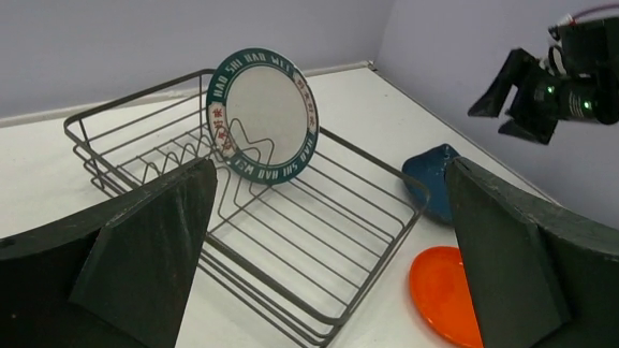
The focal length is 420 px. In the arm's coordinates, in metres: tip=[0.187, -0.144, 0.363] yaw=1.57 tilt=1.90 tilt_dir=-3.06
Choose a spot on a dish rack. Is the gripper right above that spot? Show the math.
Dish rack: at (301, 246)
Spot straight below the gripper: below the image
Error right in the image ≈ 0.032 m
Error up in the image ≈ 0.270 m
Image right, in the arm's axes = (cos(yaw), sin(yaw)) = (cos(1.57), sin(1.57)) = (0.001, 1.000)
Image up, in the arm's axes = (-sin(yaw), cos(yaw)) = (-1.000, 0.001)
Move = error right * image right + error up * image up = 0.032 * (0.001, 1.000) + 0.270 * (-1.000, 0.001) = (-0.270, 0.032) m
New position = tip + move = (0.187, -0.144) + (-0.270, 0.032) = (-0.083, -0.112) m
Distance to move = sqrt((-0.270)^2 + 0.032^2) = 0.272 m
Lined up (within 0.02 m)? 0.272 >= 0.02, so no
